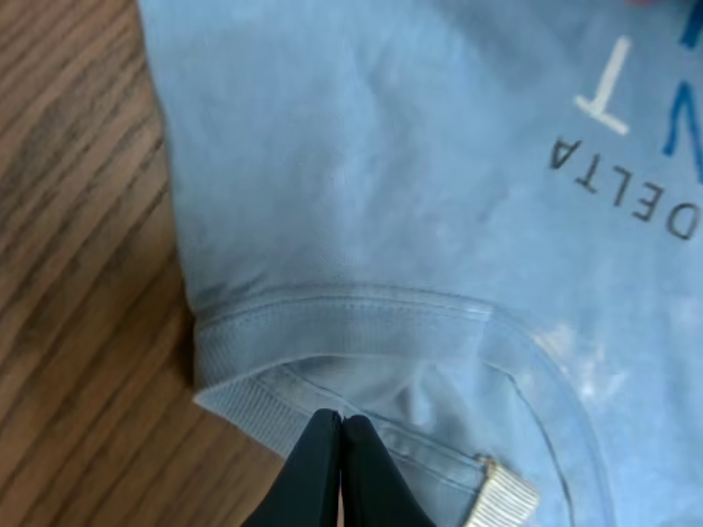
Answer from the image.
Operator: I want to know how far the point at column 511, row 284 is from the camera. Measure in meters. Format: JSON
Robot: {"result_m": 0.165}
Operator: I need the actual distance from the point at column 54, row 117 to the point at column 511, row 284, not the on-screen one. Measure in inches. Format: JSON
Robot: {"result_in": 5.9}
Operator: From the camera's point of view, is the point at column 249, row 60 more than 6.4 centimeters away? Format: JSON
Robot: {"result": true}
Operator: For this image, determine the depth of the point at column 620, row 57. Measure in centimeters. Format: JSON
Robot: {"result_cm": 17.4}
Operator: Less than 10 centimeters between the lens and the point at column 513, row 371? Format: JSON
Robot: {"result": false}
